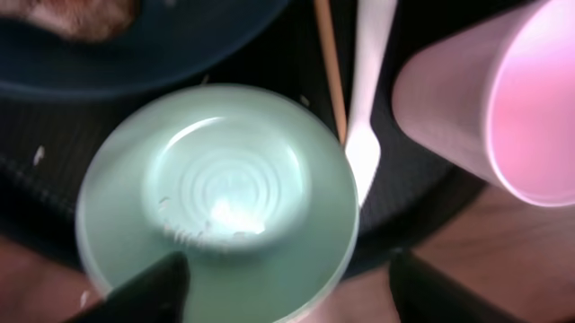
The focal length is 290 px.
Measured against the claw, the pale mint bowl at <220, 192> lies left.
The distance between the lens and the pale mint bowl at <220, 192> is 16 centimeters.
